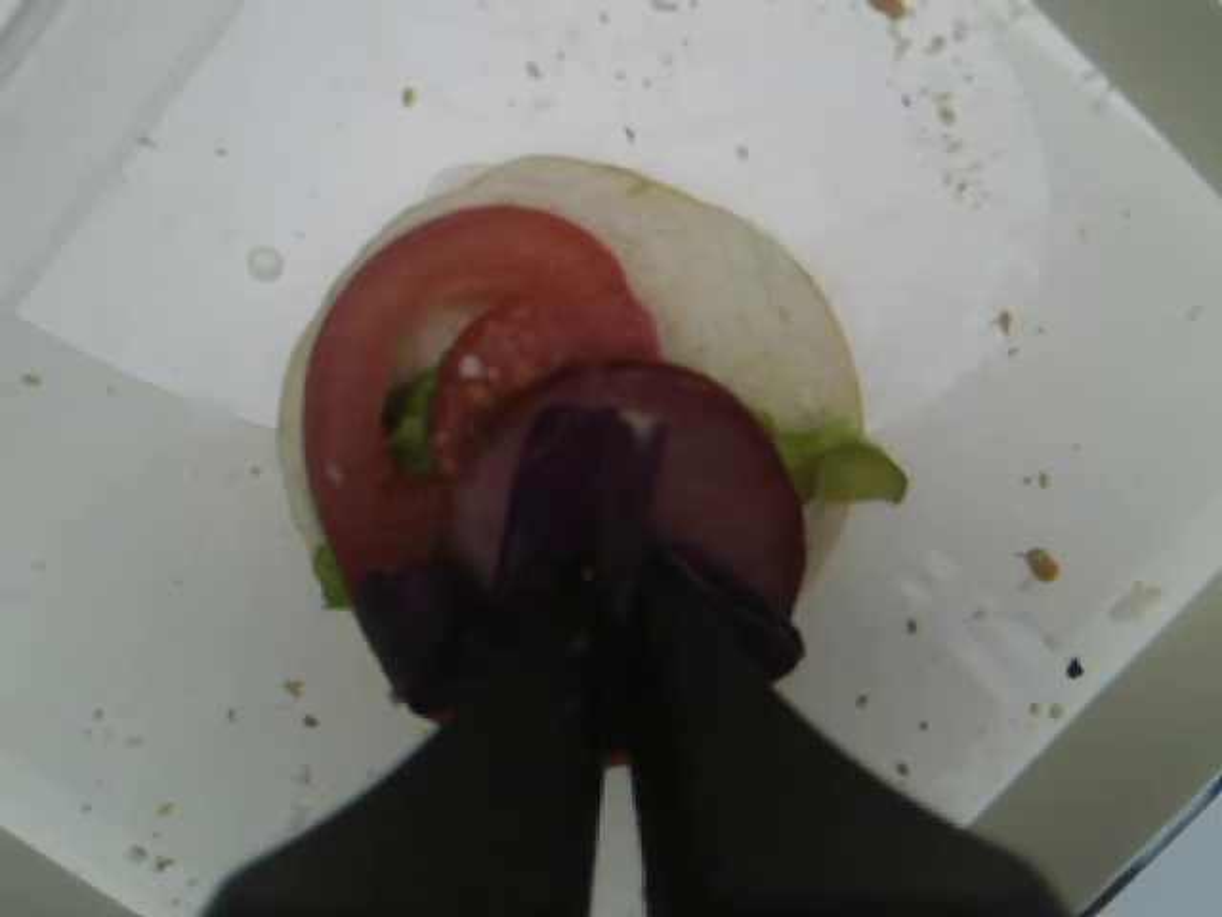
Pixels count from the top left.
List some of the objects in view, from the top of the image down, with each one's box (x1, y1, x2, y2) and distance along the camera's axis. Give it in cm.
- white tray: [0, 0, 1222, 915]; 16.5 cm
- round bread bun: [279, 157, 863, 585]; 14.9 cm
- red tomato slice: [304, 206, 628, 586]; 13.6 cm
- red tomato slice: [430, 292, 661, 474]; 13.8 cm
- green lettuce piece: [382, 371, 437, 472]; 14.1 cm
- green lettuce piece: [762, 415, 907, 502]; 15.2 cm
- green lettuce piece: [311, 544, 353, 609]; 14.8 cm

